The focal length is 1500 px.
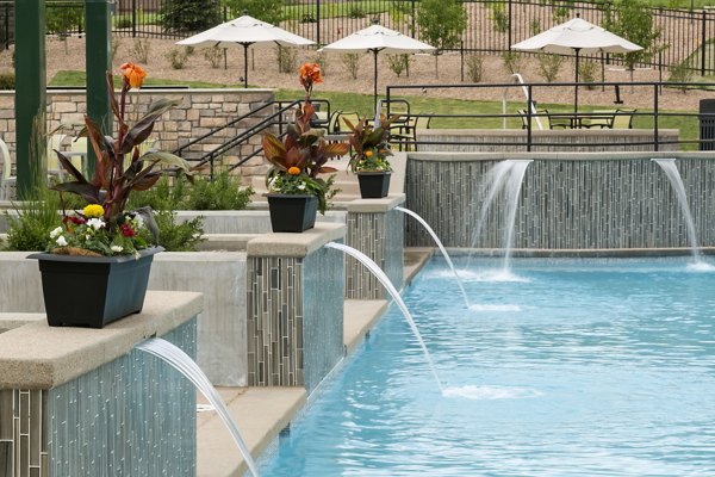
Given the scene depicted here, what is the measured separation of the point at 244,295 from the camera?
9266 mm

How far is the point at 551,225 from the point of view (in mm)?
20000

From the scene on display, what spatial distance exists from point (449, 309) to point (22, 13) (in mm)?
5163

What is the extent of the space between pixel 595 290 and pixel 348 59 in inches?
892

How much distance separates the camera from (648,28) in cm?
3828

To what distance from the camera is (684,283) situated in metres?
17.7

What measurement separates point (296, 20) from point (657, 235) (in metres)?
26.5

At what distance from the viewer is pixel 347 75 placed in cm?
3900

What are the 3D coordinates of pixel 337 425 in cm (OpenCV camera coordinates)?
(-13, 119, 953)

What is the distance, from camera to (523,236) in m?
20.0

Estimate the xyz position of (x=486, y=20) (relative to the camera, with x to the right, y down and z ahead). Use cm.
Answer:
(393, -660, 4550)

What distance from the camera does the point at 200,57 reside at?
40.3m

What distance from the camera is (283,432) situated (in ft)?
29.4

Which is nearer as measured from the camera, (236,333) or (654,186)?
(236,333)

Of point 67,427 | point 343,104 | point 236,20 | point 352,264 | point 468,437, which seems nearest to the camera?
point 67,427

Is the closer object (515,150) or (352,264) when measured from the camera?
(352,264)

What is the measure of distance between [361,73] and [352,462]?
103 feet

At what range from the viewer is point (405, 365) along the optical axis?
11820 millimetres

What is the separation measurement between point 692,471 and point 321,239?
298 centimetres

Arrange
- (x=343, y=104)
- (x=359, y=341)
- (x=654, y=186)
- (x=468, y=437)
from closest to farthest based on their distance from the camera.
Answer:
(x=468, y=437), (x=359, y=341), (x=654, y=186), (x=343, y=104)

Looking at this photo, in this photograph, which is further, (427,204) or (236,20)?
(236,20)

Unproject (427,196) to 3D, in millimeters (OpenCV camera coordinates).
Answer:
(937, -568, 20141)

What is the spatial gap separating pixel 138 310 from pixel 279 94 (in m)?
30.5
